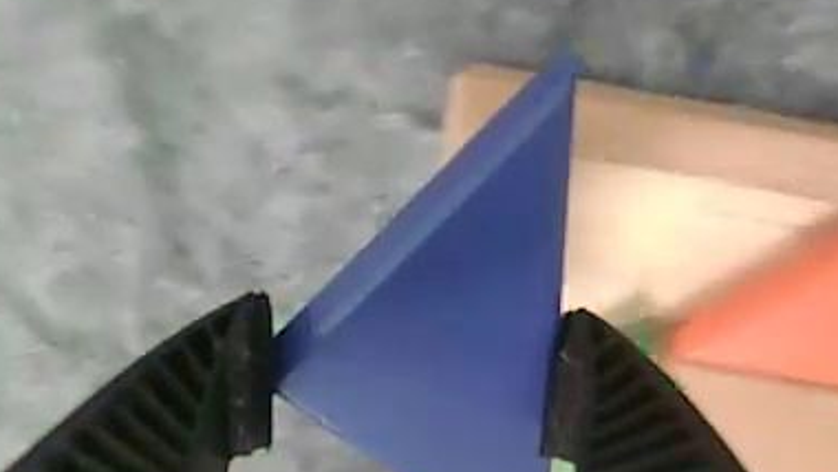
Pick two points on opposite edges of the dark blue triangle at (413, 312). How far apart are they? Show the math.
Physical span ≈ 3.3 cm
Edges: (301, 312), (561, 314)
Span in pixels = √((561 - 301)² + (314 - 312)²) = 260 px
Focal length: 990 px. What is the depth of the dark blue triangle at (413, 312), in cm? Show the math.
Depth = focal length · physical span / span in pixels = 990 · 3.3 / 260 = 12.6 cm
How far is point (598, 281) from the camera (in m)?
0.163
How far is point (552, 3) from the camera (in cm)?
15.4
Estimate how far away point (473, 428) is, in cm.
12.8
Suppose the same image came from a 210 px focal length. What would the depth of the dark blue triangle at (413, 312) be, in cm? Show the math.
Depth = focal length · physical span / span in pixels = 210 · 3.3 / 260 = 2.7 cm
